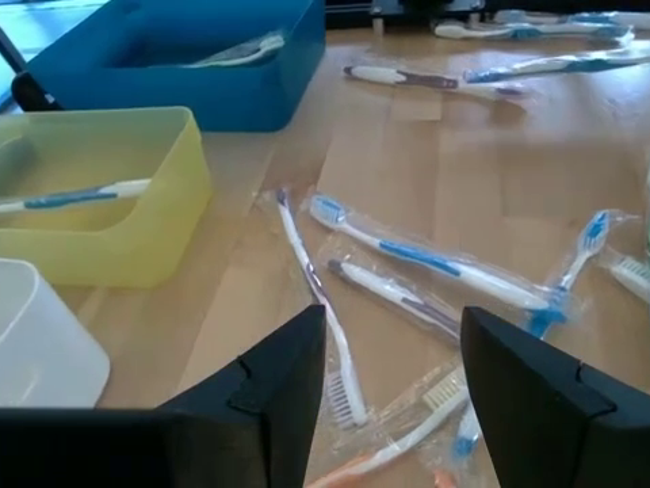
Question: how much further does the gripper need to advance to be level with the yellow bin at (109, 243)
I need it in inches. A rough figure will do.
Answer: 6 in.

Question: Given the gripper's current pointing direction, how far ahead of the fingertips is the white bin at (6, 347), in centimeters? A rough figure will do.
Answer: 7 cm.

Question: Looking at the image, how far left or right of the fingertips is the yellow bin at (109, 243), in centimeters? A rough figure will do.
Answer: Left 16 cm.

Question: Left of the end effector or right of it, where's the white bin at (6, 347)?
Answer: Left.

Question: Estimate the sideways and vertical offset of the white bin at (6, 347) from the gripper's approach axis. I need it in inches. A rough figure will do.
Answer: Left 6 in, down 2 in.

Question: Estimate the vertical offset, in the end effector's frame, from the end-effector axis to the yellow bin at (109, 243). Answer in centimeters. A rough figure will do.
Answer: Down 3 cm.

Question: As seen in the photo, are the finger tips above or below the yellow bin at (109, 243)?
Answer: Below.

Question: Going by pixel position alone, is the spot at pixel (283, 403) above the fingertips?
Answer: No.

